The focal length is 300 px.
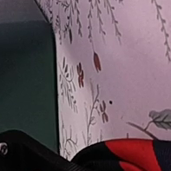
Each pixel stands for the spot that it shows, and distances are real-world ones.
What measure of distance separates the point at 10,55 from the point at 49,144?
4.33 inches

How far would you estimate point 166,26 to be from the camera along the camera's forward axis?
0.09 metres

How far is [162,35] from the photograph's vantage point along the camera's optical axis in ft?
0.29

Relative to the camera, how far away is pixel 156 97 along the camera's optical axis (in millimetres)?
97

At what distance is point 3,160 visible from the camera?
129 mm

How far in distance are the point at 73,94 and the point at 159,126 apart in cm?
12.7

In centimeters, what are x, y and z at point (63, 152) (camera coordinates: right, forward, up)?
(-2.2, 29.9, -6.9)

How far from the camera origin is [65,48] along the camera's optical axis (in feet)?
0.75

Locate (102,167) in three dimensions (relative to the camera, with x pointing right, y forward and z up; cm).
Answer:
(0.7, 11.4, -3.3)

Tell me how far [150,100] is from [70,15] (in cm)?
11.6

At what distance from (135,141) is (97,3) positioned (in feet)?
0.24

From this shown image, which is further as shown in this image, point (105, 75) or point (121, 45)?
point (105, 75)

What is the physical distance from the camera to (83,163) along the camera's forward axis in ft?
0.41

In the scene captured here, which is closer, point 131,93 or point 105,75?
point 131,93

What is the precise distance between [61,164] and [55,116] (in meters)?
0.17

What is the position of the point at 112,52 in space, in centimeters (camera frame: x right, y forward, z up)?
(1.2, 13.2, 1.5)

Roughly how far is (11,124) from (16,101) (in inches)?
1.05

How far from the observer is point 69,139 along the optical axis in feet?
0.84

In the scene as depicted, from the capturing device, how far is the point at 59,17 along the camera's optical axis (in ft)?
0.77

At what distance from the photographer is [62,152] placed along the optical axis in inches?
12.10
